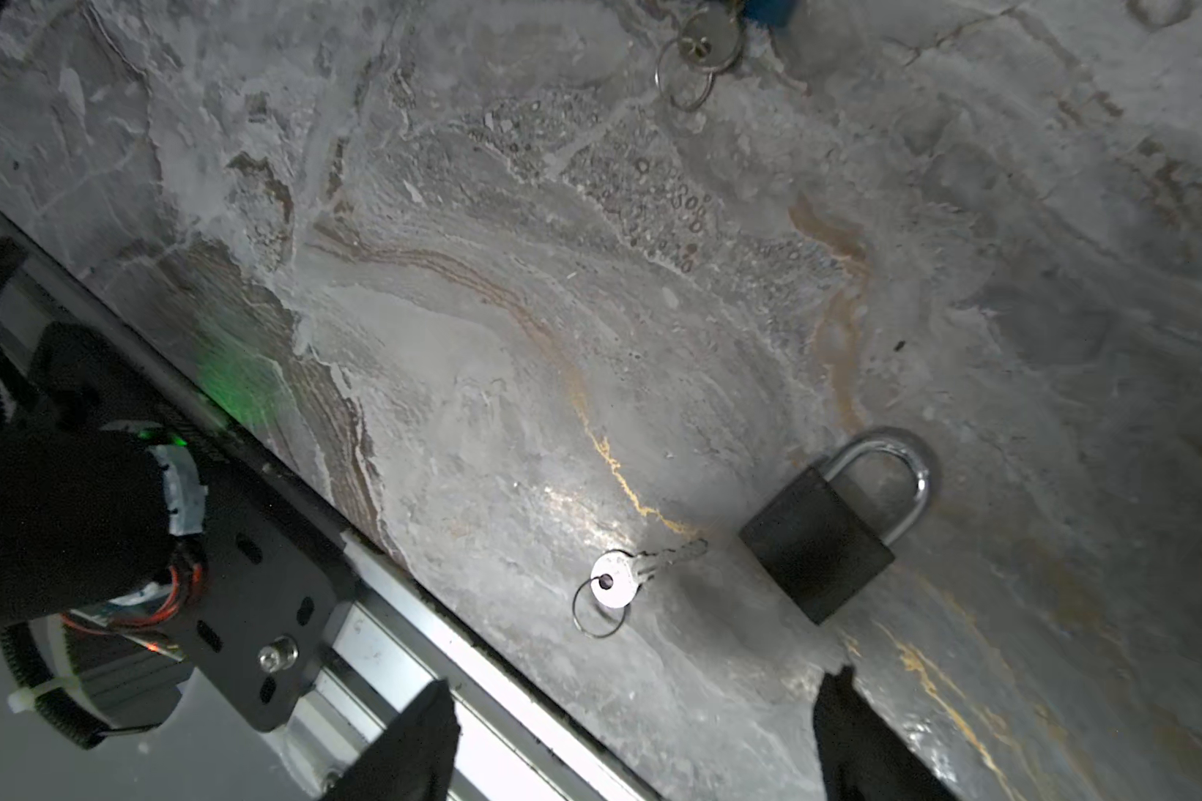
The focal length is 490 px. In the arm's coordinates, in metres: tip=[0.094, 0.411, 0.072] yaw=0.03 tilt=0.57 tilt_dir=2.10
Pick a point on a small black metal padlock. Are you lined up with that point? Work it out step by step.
Small black metal padlock: pixel (819, 550)
Going straight down, the gripper lands at: (691, 603)
Error right in the picture: about 0.038 m
Error up in the picture: about 0.019 m
Picture right, in the arm's axes = (cos(yaw), sin(yaw)) = (cos(0.03), sin(0.03)) = (1.000, 0.030)
Picture up, in the arm's axes = (-sin(yaw), cos(yaw)) = (-0.030, 1.000)
Move = error right * picture right + error up * picture up = 0.038 * (1.000, 0.030) + 0.019 * (-0.030, 1.000) = (0.037, 0.020) m
Goal = tip + move = (0.094, 0.411) + (0.037, 0.020) = (0.131, 0.431) m
Length of the move = sqrt(0.037^2 + 0.020^2) = 0.042 m
Lined up (within 0.02 m)? 0.042 >= 0.02, so no
